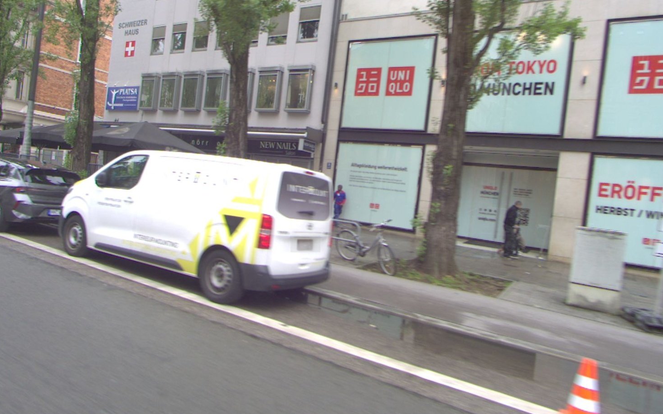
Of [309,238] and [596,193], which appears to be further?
[596,193]

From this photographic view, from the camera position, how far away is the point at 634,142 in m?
14.0

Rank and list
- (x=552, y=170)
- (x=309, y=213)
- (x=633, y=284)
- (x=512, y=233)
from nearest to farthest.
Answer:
1. (x=309, y=213)
2. (x=633, y=284)
3. (x=512, y=233)
4. (x=552, y=170)

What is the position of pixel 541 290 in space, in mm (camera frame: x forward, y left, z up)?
(9371, -4279, -1644)

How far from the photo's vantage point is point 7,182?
27.3 feet

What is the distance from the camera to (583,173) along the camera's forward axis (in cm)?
1464

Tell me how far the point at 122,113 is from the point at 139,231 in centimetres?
2279

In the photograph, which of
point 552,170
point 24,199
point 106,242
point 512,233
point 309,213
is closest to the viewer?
point 309,213

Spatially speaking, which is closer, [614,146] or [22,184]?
[22,184]

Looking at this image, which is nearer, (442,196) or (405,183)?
(442,196)

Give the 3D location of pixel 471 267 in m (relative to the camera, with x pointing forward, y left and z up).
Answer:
(11.62, -3.57, -1.47)

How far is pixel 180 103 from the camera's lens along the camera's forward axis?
2379 cm

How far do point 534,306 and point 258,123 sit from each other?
52.4ft

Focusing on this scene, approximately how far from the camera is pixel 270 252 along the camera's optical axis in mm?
5534

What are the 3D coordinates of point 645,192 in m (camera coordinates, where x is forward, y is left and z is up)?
(13.87, -9.42, 0.43)

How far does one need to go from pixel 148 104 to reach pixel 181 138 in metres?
4.36

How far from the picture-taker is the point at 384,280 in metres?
8.66

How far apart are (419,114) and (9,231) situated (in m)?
13.6

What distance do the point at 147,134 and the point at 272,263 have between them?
45.5ft

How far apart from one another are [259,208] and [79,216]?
379 centimetres

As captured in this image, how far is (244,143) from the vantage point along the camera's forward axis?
1253 cm

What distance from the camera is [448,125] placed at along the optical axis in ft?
32.0

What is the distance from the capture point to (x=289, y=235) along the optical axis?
5719 millimetres
